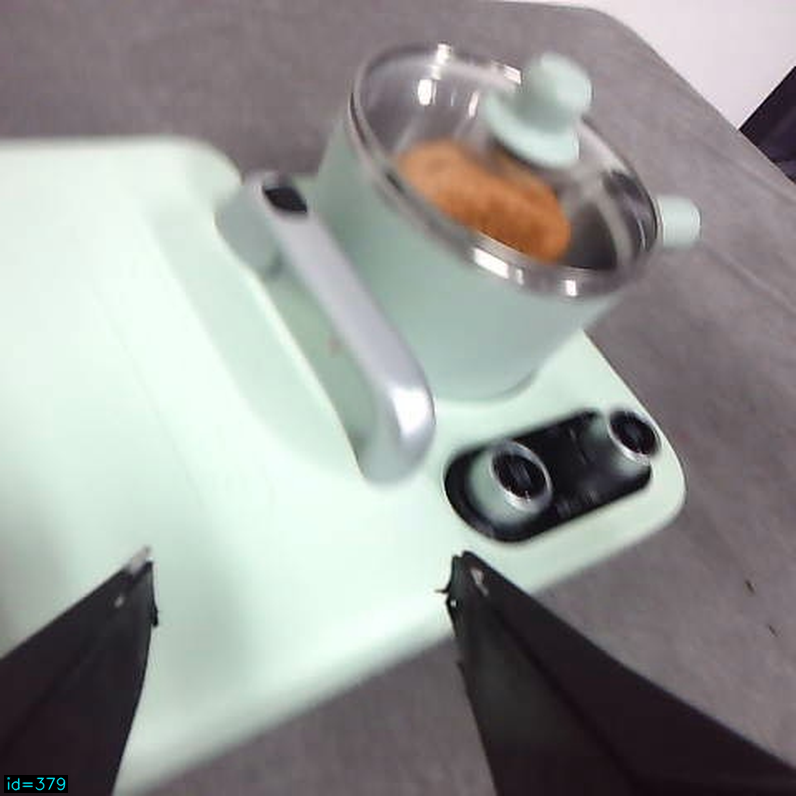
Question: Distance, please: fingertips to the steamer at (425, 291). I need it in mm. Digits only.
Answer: 213

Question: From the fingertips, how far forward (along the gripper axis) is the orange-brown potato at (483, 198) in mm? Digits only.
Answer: 244

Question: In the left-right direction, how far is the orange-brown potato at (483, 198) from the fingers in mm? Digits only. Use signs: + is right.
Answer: 79

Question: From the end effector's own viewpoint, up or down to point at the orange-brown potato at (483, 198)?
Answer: up

